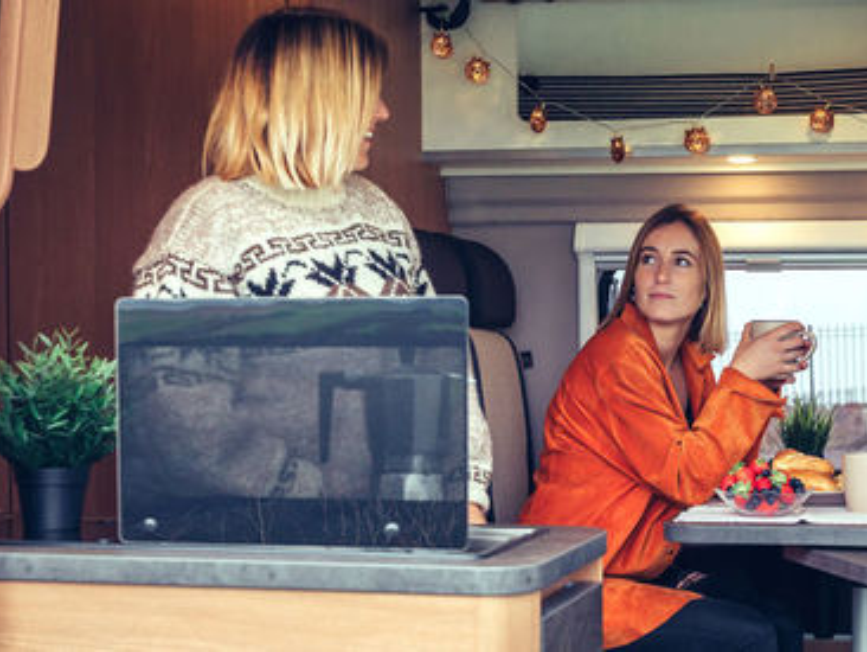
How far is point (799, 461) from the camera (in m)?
2.963
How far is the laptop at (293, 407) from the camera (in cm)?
136.7
